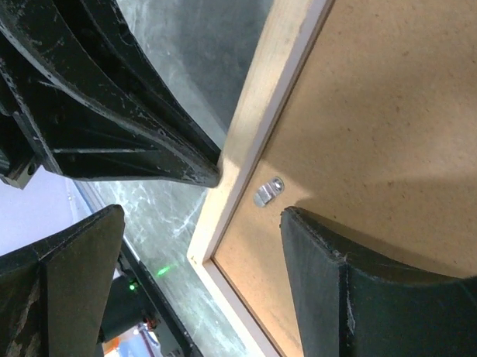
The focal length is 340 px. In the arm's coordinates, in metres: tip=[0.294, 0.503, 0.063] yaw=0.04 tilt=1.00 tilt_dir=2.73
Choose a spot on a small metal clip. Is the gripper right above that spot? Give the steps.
Small metal clip: at (271, 188)
Going straight down, the gripper lands at: (256, 190)
Offset right in the picture ≈ 0.010 m
Offset up in the picture ≈ 0.006 m
Picture right, in the arm's axes = (cos(yaw), sin(yaw)) = (cos(0.04), sin(0.04)) = (0.999, 0.040)
Picture up, in the arm's axes = (-sin(yaw), cos(yaw)) = (-0.040, 0.999)
Move = offset right × picture right + offset up × picture up = 0.010 × (0.999, 0.040) + 0.006 × (-0.040, 0.999) = (0.010, 0.006) m
New position = tip + move = (0.294, 0.503) + (0.010, 0.006) = (0.304, 0.509) m
Length of the move = √(0.010² + 0.006²) = 0.012 m
Lined up (within 0.02 m)? 0.012 < 0.02, so yes
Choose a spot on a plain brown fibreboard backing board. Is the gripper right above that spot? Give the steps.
Plain brown fibreboard backing board: at (402, 149)
Going straight down, the gripper lands at: (256, 190)
Offset right in the picture ≈ 0.061 m
Offset up in the picture ≈ 0.044 m
Picture right, in the arm's axes = (cos(yaw), sin(yaw)) = (cos(0.04), sin(0.04)) = (0.999, 0.040)
Picture up, in the arm's axes = (-sin(yaw), cos(yaw)) = (-0.040, 0.999)
Move = offset right × picture right + offset up × picture up = 0.061 × (0.999, 0.040) + 0.044 × (-0.040, 0.999) = (0.059, 0.046) m
New position = tip + move = (0.294, 0.503) + (0.059, 0.046) = (0.353, 0.549) m
Length of the move = √(0.059² + 0.046²) = 0.075 m
Lined up (within 0.02 m)? 0.075 ≥ 0.02, so no
